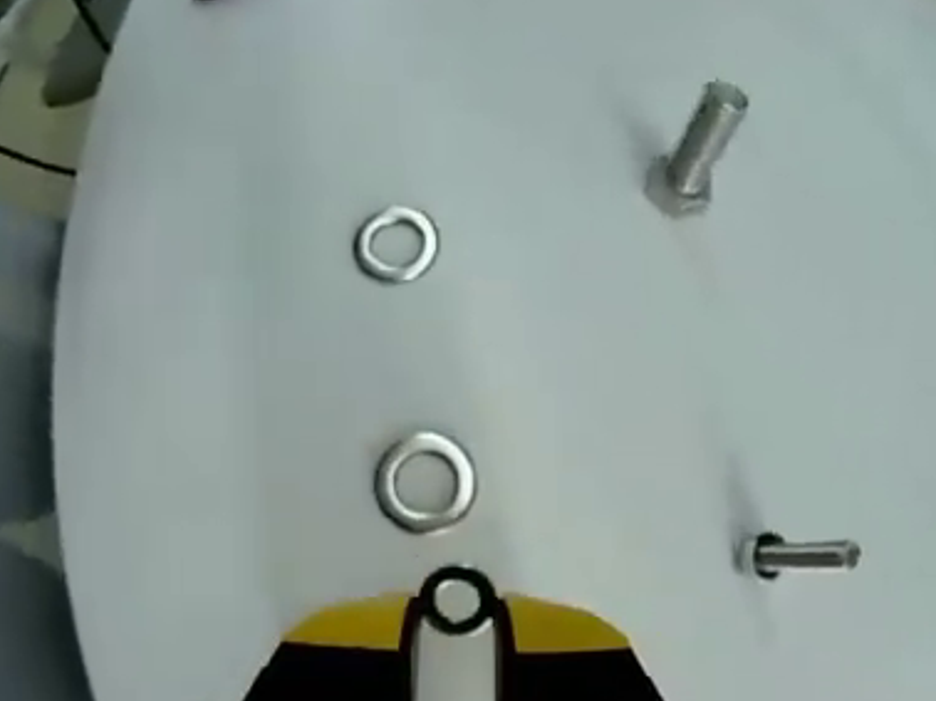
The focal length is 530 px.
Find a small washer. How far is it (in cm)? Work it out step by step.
Position in the image: (399, 216)
Endpoints: (355, 243), (437, 243)
Apparent size = 437 − 355 = 82 px
Actual size ≈ 3.3 cm
Depth = focal length × actual size ÷ apparent size = 530 × 3.3 ÷ 82 = 21.3 cm
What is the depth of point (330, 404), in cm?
18.8
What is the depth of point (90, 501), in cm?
17.8
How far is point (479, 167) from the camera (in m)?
0.22
